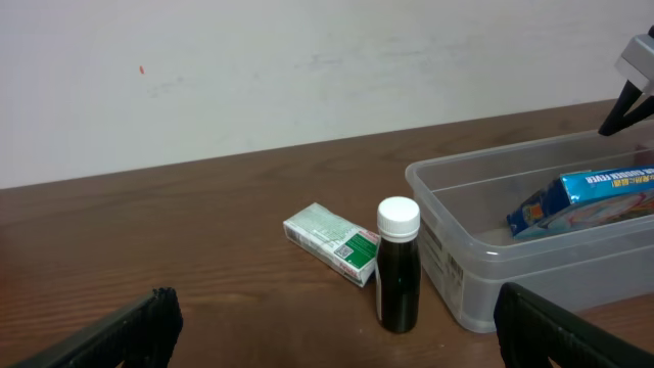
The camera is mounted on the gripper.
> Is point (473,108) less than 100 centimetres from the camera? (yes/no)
Yes.
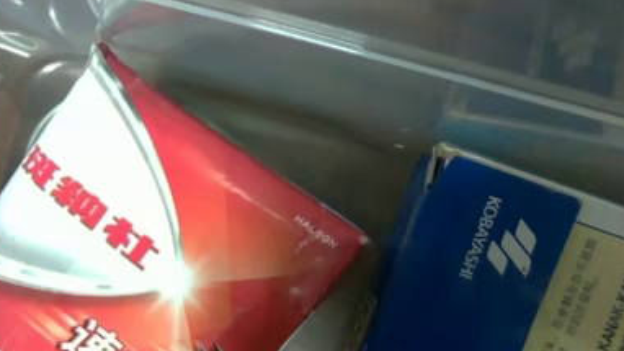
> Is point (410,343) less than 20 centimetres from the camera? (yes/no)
Yes.
